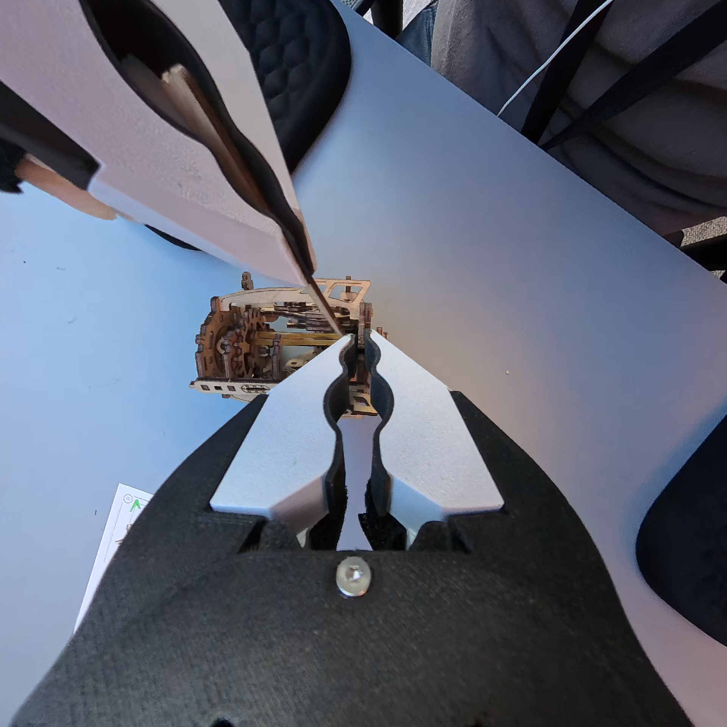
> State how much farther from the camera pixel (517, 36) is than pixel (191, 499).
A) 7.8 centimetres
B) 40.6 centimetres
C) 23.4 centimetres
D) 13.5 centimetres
D)
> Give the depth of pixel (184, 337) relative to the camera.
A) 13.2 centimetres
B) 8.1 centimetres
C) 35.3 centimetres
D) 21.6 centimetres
D)
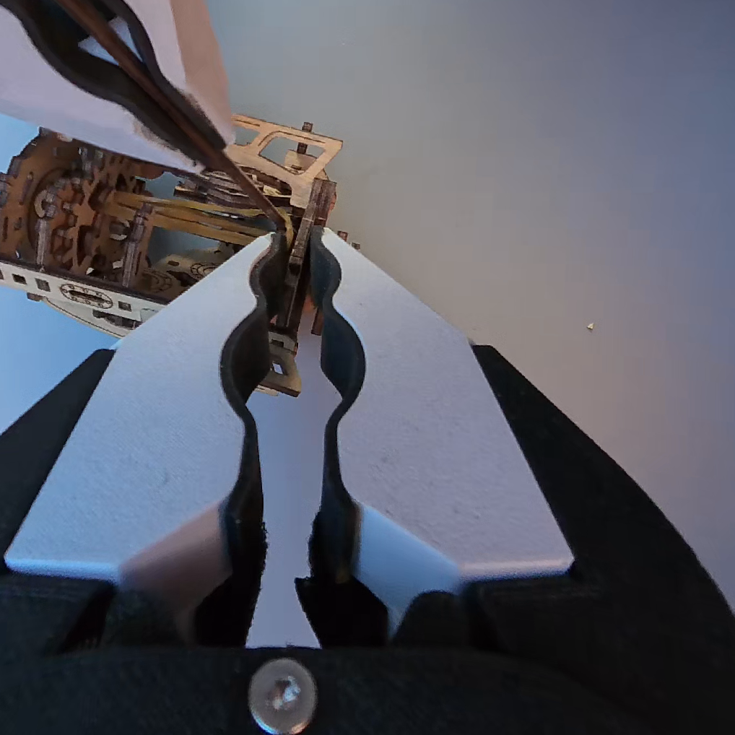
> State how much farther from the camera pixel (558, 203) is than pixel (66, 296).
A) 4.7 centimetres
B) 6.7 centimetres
B)
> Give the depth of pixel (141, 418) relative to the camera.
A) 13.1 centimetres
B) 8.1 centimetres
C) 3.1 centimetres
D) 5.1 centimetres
B)
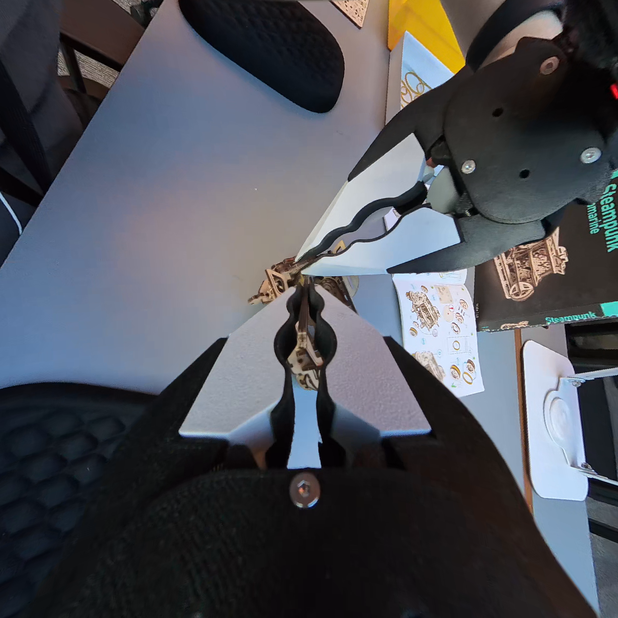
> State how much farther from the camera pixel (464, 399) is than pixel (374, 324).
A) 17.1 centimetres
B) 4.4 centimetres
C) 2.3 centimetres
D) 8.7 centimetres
B)
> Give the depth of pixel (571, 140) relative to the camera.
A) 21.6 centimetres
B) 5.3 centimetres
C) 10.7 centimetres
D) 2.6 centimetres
C)
